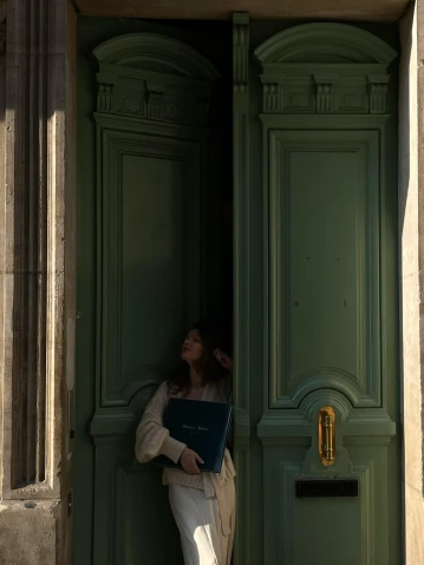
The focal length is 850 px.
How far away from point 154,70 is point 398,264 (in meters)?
2.02

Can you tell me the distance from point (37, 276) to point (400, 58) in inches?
103

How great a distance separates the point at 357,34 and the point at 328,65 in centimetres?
25

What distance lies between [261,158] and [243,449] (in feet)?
5.97

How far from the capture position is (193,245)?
5705mm

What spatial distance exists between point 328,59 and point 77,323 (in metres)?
2.29

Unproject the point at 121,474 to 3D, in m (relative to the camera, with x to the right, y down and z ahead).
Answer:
(-0.57, 1.20, 5.29)

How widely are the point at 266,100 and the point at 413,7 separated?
1032 mm

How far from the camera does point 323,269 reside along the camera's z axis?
530 cm

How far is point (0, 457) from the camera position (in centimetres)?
470

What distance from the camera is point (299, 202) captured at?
5.33 metres

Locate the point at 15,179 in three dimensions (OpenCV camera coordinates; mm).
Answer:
(-1095, -574, 4812)

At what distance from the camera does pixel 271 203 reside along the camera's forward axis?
17.4ft

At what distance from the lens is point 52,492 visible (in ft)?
15.4

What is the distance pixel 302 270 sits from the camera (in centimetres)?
530

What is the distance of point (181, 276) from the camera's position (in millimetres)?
5664

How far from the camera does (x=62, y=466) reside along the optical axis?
4.76 m

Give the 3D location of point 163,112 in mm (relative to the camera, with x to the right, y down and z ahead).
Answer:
(-314, -1107, 5585)
